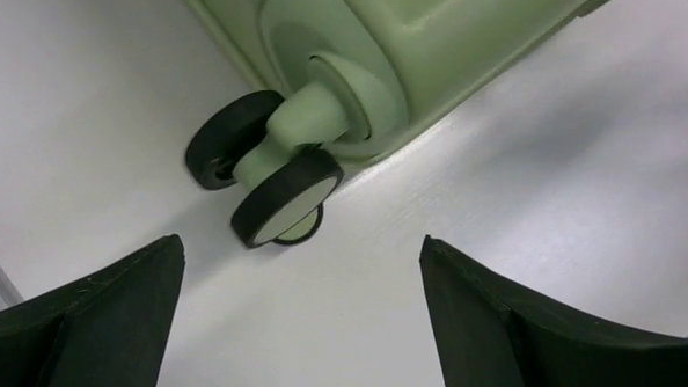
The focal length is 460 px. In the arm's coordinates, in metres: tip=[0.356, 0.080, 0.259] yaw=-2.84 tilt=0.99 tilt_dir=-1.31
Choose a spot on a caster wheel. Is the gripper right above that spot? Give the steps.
Caster wheel: pixel (290, 202)
Going straight down, the gripper lands at: (292, 247)
Offset right in the picture ≈ -0.004 m
Offset up in the picture ≈ 0.018 m
Picture right, in the arm's axes = (cos(yaw), sin(yaw)) = (cos(-2.84), sin(-2.84)) = (-0.955, -0.297)
Picture up, in the arm's axes = (-sin(yaw), cos(yaw)) = (0.297, -0.955)
Move = offset right * picture right + offset up * picture up = -0.004 * (-0.955, -0.297) + 0.018 * (0.297, -0.955) = (0.009, -0.016) m
New position = tip + move = (0.356, 0.080) + (0.009, -0.016) = (0.365, 0.064) m
Length of the move = sqrt(0.009^2 + (-0.016)^2) = 0.018 m
Lined up (within 0.02 m)? 0.018 < 0.02, so yes
